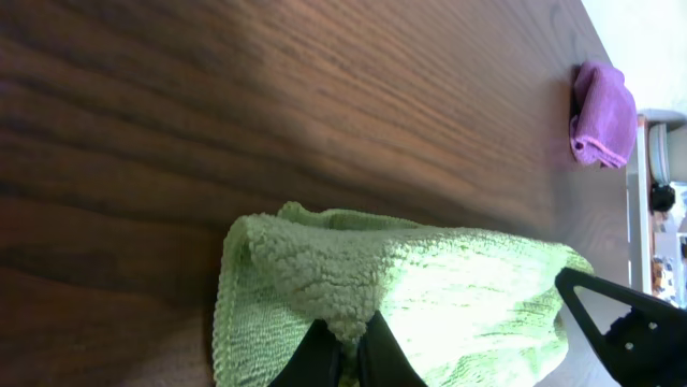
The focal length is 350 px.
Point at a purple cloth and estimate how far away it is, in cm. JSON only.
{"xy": [604, 125], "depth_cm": 41.1}
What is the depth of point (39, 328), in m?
0.080
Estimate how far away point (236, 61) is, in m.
0.117
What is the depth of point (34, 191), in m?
0.080
